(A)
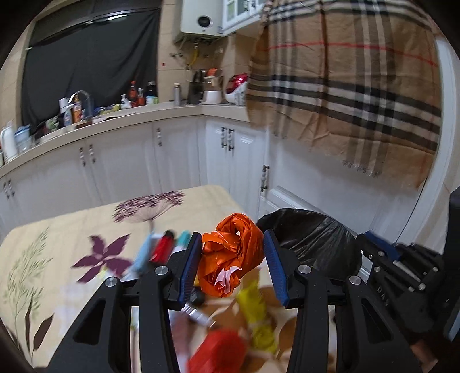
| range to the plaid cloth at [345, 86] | 29.7 cm |
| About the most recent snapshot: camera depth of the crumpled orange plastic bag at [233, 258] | 10.2 cm |
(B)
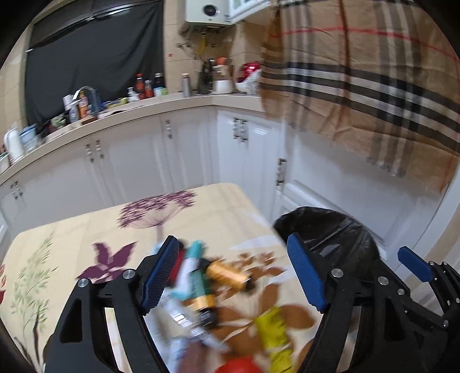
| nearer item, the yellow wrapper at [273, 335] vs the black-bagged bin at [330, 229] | the yellow wrapper |
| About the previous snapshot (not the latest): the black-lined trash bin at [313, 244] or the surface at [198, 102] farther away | the surface at [198, 102] |
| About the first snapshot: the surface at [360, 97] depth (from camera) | 27.8 cm |
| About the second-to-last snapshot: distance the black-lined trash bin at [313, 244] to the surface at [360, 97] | 40.1 cm |
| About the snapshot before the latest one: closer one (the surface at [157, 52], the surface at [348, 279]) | the surface at [348, 279] |
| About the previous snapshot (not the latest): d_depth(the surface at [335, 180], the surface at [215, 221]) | 14.4 cm |
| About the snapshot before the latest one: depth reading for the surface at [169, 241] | 25.0 cm |
